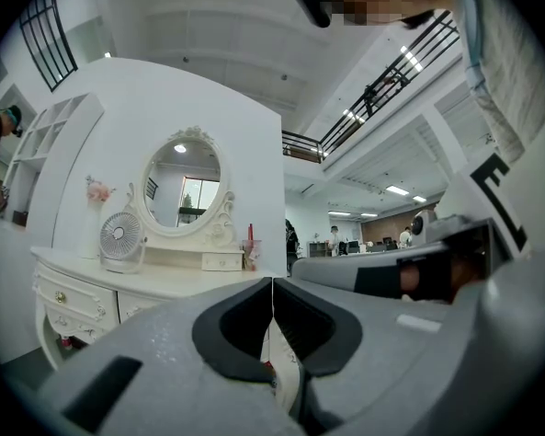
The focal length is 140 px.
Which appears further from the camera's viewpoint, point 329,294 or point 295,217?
point 295,217

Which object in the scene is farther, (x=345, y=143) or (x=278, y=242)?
(x=345, y=143)

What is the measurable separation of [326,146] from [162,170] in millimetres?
4210

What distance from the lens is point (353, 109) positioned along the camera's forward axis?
234.4 cm

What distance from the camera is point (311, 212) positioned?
4.405m

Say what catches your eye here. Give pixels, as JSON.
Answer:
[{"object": "drawer knob", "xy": [60, 297]}, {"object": "small fan", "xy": [119, 237]}, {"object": "oval mirror", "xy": [182, 185]}]

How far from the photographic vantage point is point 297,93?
3.491 m

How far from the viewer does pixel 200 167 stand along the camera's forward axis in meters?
0.774

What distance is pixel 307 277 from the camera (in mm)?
96

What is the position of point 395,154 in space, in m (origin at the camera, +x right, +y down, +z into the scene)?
(2.842, -1.435, 2.387)

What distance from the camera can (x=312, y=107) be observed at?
3484mm

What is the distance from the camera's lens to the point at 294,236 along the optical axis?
2.854m

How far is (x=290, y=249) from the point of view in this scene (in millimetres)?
2736

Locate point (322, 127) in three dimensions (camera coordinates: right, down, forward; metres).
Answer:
(1.716, -3.101, 4.084)

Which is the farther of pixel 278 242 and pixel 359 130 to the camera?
pixel 359 130

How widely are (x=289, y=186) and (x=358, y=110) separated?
260.1cm

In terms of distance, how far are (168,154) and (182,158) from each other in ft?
0.325

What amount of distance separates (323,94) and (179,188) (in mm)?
4503
